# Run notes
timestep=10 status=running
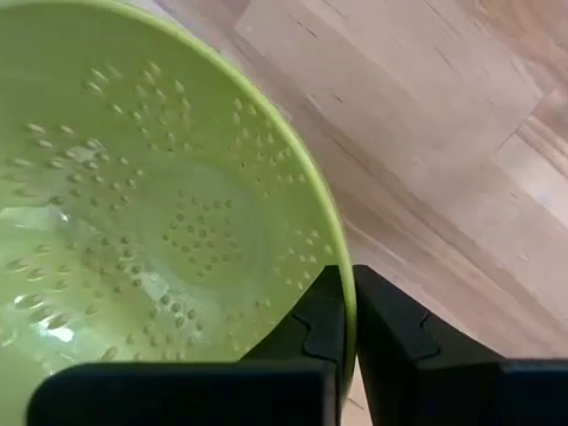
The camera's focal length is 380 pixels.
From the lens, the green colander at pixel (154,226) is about 16.0 cm away.
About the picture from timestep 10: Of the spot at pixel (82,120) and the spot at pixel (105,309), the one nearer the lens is the spot at pixel (82,120).
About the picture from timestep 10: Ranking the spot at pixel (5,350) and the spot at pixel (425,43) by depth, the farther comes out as the spot at pixel (425,43).
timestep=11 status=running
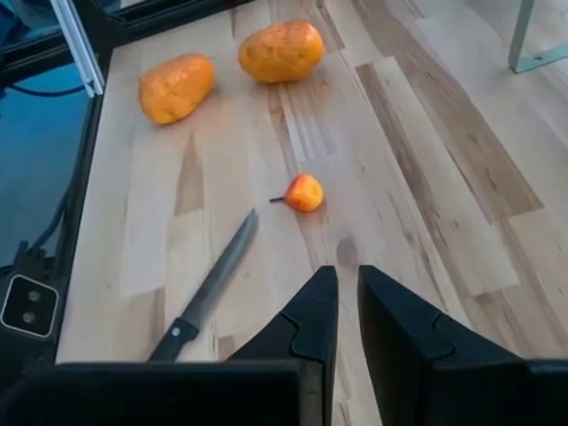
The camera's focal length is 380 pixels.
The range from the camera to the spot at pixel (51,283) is 35.1 cm.
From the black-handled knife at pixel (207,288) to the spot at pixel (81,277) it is 13.5 cm.
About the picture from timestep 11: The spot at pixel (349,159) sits 35.2 cm from the camera.
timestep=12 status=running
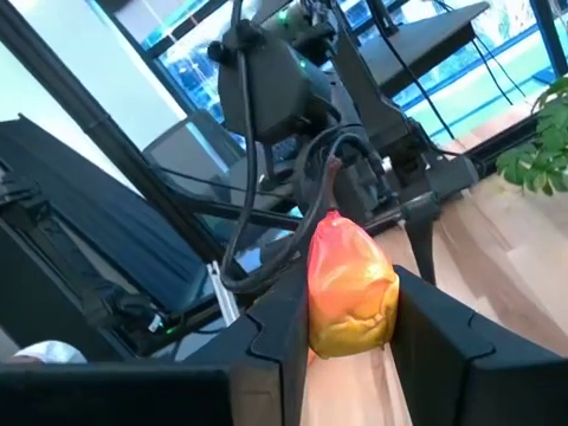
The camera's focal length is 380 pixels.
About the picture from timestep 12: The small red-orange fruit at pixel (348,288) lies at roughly 8.9 cm from the camera.
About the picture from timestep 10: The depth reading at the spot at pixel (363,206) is 19.4 cm.
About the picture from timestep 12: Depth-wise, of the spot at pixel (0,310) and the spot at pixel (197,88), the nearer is the spot at pixel (0,310).
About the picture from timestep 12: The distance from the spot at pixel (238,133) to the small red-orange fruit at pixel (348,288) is 19.0 cm.
